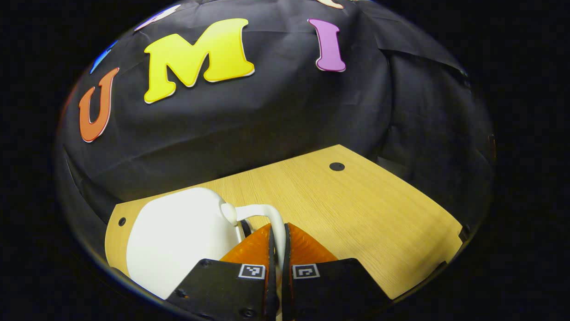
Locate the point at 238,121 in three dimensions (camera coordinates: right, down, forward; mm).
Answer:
(-140, -135, 417)

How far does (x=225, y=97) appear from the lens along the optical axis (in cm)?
36.7

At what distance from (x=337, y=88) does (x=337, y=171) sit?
1.213 ft

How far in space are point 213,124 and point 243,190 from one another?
0.793 feet

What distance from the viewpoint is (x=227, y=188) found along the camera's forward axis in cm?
43.5

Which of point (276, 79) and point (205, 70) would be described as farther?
point (276, 79)

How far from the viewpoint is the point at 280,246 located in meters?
0.099

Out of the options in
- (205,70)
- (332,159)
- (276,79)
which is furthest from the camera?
(332,159)

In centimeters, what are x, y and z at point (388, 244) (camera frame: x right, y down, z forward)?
(22.1, 19.9, 20.5)

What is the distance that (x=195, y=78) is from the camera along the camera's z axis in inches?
11.77

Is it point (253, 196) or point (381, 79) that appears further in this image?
point (381, 79)

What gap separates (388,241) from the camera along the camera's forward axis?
0.691 ft

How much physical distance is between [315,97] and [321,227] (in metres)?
0.470

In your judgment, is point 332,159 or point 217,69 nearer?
point 217,69

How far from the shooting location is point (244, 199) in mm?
386

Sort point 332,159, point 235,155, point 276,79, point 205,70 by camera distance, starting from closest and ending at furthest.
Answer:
point 205,70
point 276,79
point 235,155
point 332,159

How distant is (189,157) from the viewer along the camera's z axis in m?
0.404

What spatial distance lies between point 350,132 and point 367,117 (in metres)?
0.141

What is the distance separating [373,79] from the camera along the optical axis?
52.3 centimetres

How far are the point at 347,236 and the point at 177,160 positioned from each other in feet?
1.746

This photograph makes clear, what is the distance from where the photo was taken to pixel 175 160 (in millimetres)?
384

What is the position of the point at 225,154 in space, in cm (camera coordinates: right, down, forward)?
(-19.6, -2.1, 45.5)

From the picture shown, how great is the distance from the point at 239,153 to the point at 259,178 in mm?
117
